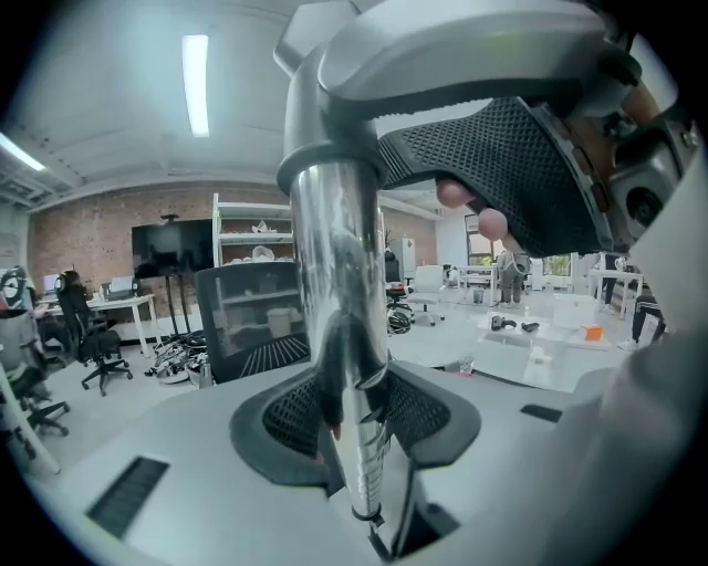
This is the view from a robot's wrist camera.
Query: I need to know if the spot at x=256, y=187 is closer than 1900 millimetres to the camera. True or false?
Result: False
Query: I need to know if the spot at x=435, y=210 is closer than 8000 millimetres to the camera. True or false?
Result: True
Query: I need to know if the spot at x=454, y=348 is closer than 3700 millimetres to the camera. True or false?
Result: True
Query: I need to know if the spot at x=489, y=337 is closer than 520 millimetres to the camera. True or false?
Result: False
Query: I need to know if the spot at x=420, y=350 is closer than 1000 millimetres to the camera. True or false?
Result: False
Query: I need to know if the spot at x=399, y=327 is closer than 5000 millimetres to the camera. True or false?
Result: True
